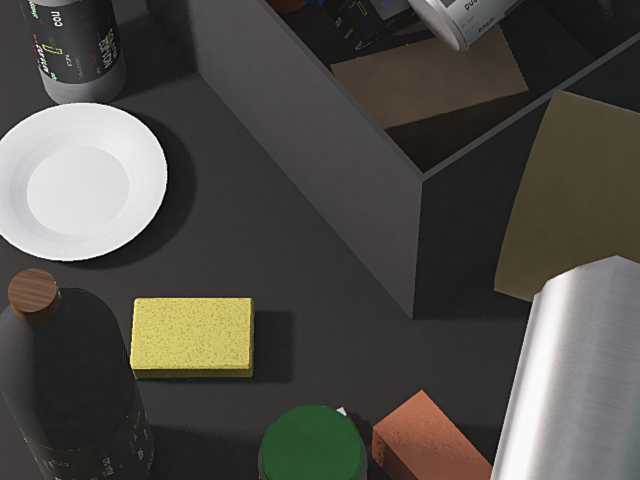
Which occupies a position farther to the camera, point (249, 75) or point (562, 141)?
point (249, 75)

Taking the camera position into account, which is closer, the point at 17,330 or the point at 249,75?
the point at 17,330

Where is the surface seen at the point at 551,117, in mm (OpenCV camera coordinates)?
(85, -45, 558)

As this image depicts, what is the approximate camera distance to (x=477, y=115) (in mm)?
1264

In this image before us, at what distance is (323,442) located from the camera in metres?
1.093

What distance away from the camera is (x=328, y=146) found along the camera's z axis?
3.946ft

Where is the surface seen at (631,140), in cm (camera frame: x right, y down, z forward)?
(11.3, -3.6, 55.3)

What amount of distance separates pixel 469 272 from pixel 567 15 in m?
0.278

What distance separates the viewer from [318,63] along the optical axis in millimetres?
1127

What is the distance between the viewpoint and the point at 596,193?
54.6cm

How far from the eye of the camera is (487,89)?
125.5 cm

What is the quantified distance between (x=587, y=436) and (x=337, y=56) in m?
0.876

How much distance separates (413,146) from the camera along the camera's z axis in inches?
50.22

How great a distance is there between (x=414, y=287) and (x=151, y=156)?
27.3 centimetres

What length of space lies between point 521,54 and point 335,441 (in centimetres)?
46.6

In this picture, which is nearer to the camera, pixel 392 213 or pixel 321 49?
pixel 392 213

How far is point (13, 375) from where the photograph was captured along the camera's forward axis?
97.8 centimetres
